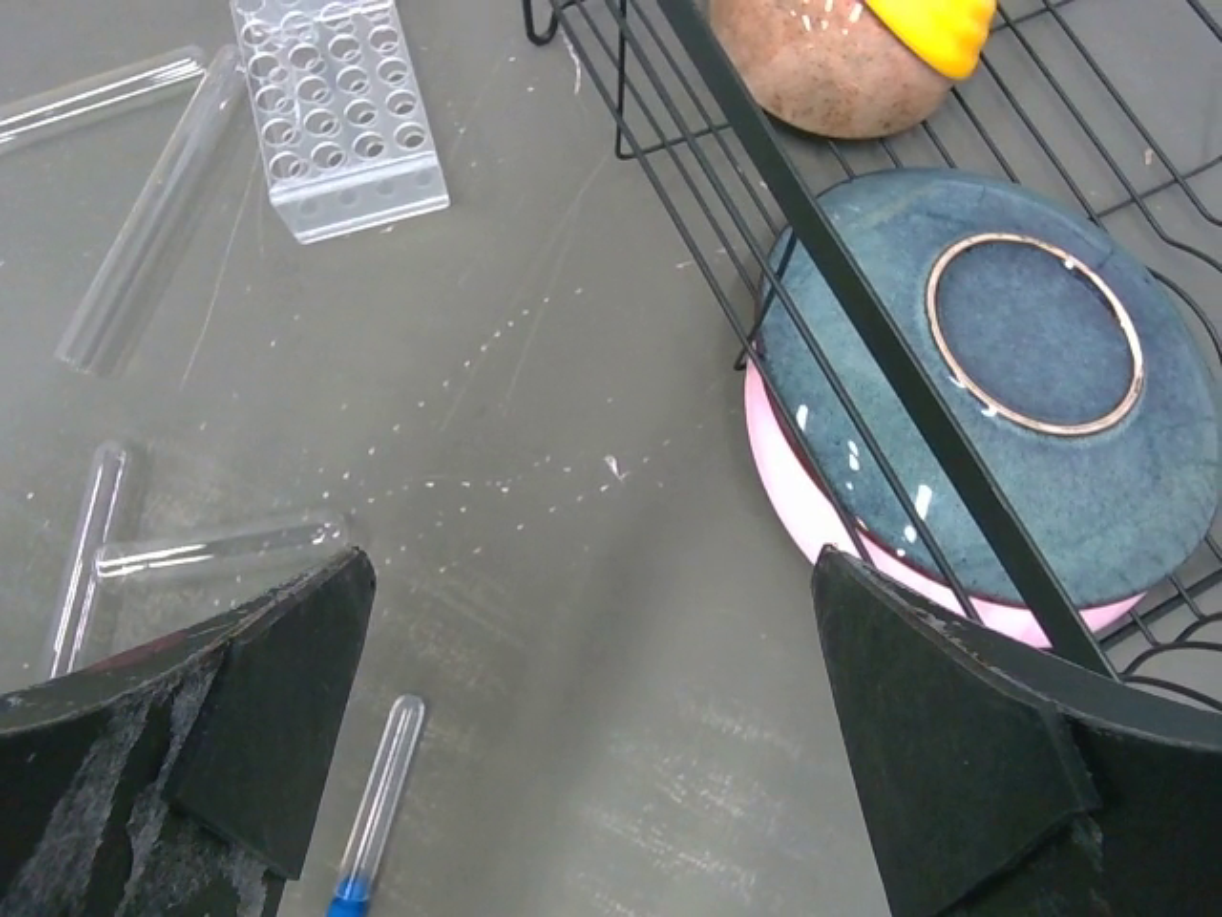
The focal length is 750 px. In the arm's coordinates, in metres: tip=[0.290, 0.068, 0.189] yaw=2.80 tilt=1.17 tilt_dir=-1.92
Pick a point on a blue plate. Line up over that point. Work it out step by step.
Blue plate: pixel (1089, 411)
Going straight down, the gripper lands at: (585, 635)
Offset right in the image ≈ 0.191 m
Offset up in the image ≈ 0.080 m
Image right, in the arm's axes = (cos(yaw), sin(yaw)) = (cos(2.80), sin(2.80)) = (-0.942, 0.335)
Image up, in the arm's axes = (-sin(yaw), cos(yaw)) = (-0.335, -0.942)
Move = offset right × image right + offset up × image up = 0.191 × (-0.942, 0.335) + 0.080 × (-0.335, -0.942) = (-0.207, -0.011) m
Goal = tip + move = (0.290, 0.068) + (-0.207, -0.011) = (0.083, 0.057) m
Length of the move = √((-0.207)² + (-0.011)²) = 0.207 m
Lined up before the move (within 0.02 m)? 0.207 ≥ 0.02, so no
